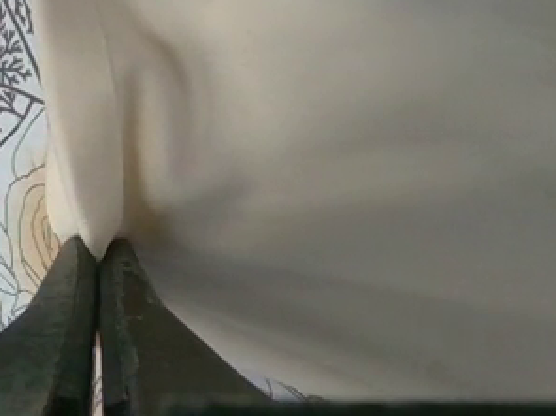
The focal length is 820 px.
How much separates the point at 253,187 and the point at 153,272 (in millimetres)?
26

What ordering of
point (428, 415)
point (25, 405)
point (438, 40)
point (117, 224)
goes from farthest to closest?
1. point (117, 224)
2. point (438, 40)
3. point (25, 405)
4. point (428, 415)

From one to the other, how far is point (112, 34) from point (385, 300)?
0.208 ft

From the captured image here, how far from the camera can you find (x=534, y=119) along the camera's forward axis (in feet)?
0.409

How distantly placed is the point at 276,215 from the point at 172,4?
3.9 centimetres

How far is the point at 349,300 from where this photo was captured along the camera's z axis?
0.143 metres

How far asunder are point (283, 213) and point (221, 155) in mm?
14

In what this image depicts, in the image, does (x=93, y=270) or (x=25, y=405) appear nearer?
(x=25, y=405)

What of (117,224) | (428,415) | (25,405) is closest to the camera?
(428,415)

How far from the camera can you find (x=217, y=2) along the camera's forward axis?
0.420 feet

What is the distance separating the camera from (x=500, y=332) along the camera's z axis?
140mm

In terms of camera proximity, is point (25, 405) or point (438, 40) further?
point (438, 40)

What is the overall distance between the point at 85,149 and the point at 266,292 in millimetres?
40

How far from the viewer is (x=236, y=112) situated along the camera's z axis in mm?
134

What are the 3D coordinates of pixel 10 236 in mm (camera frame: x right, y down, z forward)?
(-53, 6, 155)

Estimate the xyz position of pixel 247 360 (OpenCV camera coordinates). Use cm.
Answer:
(-0.6, 2.8, 15.2)

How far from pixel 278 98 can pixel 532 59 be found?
0.119 ft

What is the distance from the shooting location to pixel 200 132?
137 mm

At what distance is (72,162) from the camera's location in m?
0.136

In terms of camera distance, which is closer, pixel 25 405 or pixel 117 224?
pixel 25 405

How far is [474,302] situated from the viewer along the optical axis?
13.9 cm

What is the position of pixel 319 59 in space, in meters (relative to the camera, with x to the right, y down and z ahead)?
(0.006, -0.023, 0.127)

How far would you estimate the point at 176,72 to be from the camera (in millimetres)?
134
